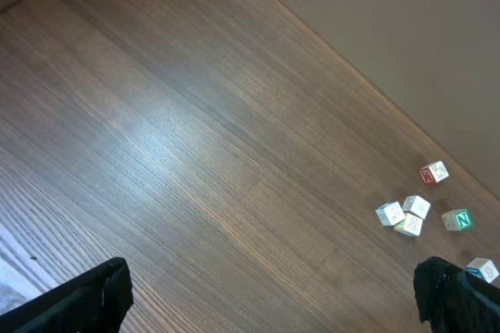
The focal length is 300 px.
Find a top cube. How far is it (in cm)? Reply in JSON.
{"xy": [432, 172], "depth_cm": 52.6}
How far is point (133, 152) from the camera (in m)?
0.457
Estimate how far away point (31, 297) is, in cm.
39.1
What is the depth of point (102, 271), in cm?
8.1
